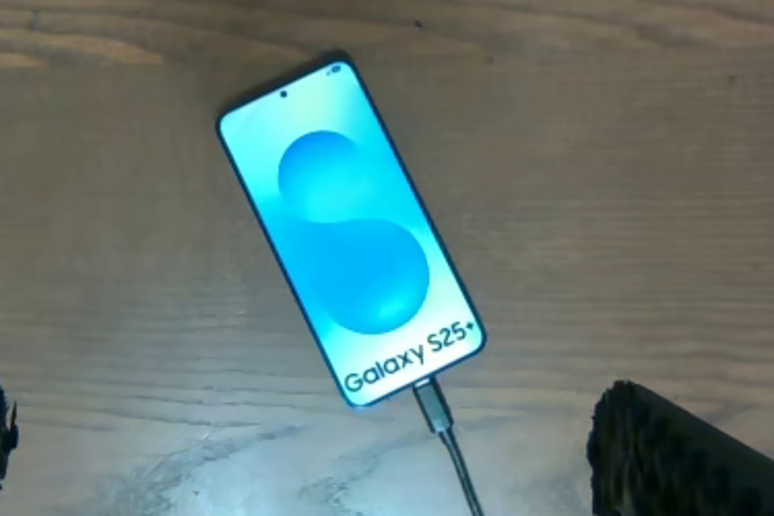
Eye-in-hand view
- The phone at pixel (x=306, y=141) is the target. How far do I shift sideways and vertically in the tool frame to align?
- You'd move 0.3 cm right and 5.3 cm down.
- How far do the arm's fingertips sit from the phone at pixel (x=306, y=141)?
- It measures 23.8 cm.
